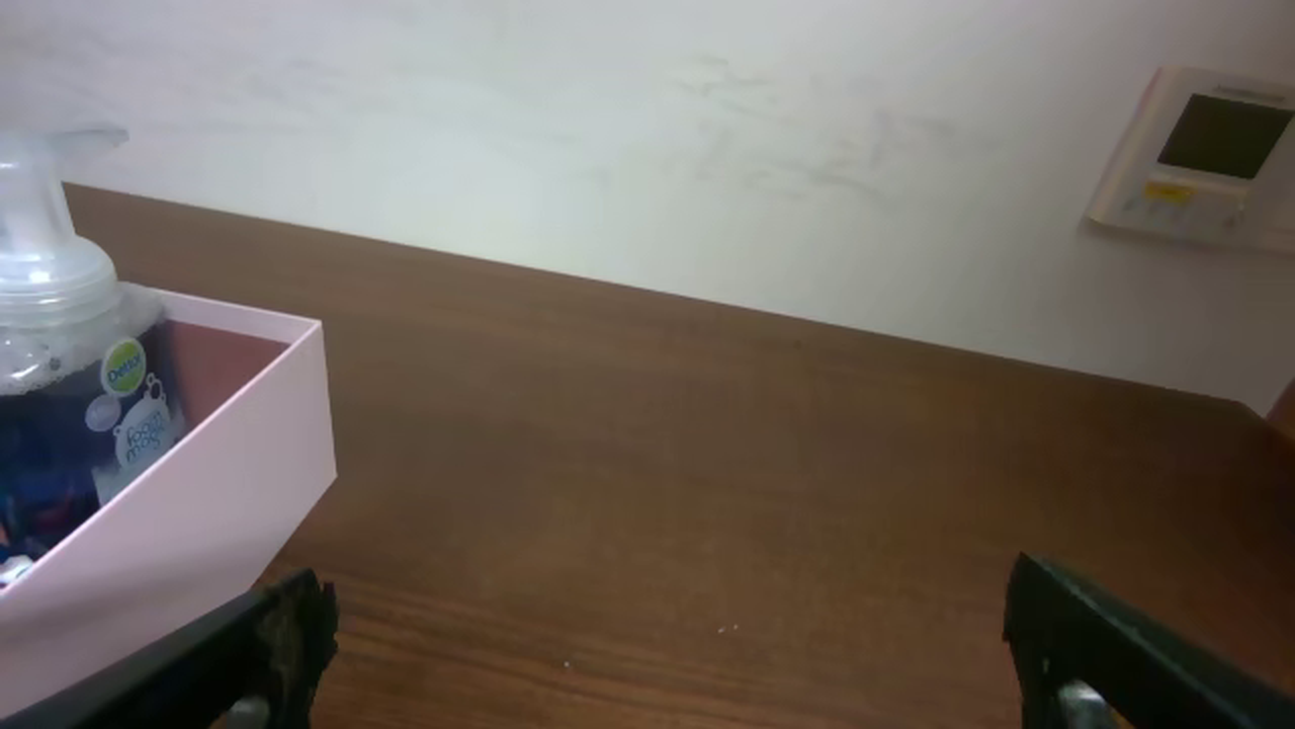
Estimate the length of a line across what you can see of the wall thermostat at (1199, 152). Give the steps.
True size ≈ 13.3 cm
Opposite edges: (1182, 239), (1215, 73)
Size in pixels = sqrt((1215 - 1182)^2 + (239 - 73)^2) = 169 px
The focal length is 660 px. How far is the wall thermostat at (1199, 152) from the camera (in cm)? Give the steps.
Distance from the camera = focal length * true size / size in pixels = 660 * 13.3 / 169 = 51.9 cm
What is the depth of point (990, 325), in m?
0.627
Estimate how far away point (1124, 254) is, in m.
0.584
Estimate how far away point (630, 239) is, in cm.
61.5
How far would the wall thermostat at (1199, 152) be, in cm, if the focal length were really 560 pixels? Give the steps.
Distance from the camera = focal length * true size / size in pixels = 560 * 13.3 / 169 = 44.1 cm
